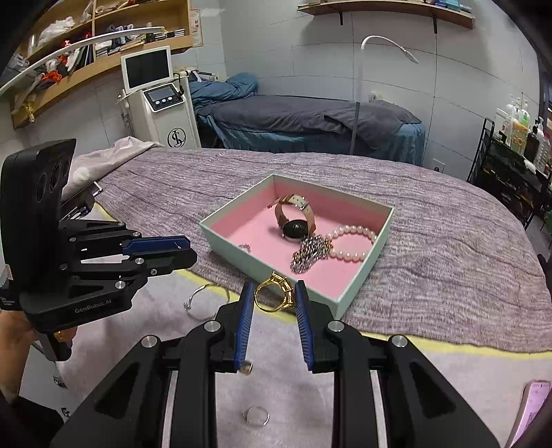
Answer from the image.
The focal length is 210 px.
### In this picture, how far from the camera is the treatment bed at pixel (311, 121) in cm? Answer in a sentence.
Seen from the camera, the treatment bed at pixel (311, 121) lies at a depth of 82.2 cm.

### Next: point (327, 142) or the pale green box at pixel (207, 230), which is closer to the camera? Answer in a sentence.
Of point (327, 142) and the pale green box at pixel (207, 230), the one in front from the camera's view is the pale green box at pixel (207, 230).

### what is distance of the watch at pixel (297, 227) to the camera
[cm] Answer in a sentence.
The watch at pixel (297, 227) has a depth from the camera of 28.4 cm.

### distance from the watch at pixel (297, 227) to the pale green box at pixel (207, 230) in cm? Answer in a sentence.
Going straight from the watch at pixel (297, 227) to the pale green box at pixel (207, 230) covers 11.7 cm.

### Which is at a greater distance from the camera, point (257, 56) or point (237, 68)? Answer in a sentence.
Of point (257, 56) and point (237, 68), the more remote from the camera is point (237, 68).

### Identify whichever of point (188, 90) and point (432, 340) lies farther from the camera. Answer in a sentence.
Of the pair point (188, 90) and point (432, 340), the one farther out is point (188, 90).

